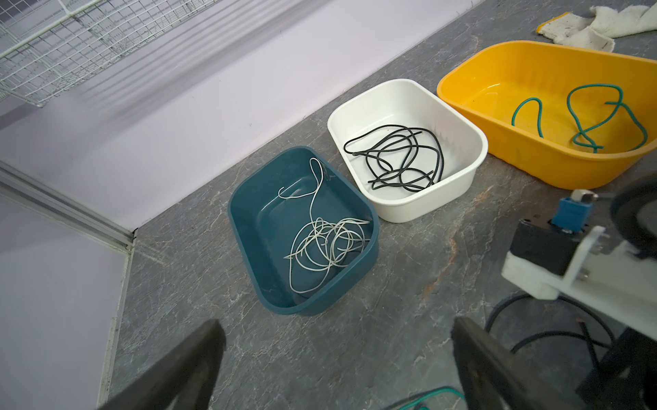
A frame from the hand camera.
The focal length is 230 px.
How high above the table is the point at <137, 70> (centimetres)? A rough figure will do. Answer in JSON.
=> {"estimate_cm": 23}
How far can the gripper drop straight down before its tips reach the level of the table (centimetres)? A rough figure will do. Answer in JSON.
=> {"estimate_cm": 19}
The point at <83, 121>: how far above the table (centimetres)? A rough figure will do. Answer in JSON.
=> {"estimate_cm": 21}
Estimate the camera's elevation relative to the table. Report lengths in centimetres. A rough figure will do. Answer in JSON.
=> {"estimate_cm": 29}
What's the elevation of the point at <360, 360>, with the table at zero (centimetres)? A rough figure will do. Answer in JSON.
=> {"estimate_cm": 0}
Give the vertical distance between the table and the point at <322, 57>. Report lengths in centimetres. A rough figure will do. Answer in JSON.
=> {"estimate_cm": 8}
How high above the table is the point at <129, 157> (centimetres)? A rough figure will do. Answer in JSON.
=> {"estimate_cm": 12}
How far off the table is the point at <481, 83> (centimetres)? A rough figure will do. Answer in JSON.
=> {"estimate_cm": 2}
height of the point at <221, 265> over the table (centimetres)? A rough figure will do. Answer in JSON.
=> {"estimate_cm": 0}
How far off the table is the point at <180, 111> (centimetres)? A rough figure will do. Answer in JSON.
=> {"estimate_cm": 14}
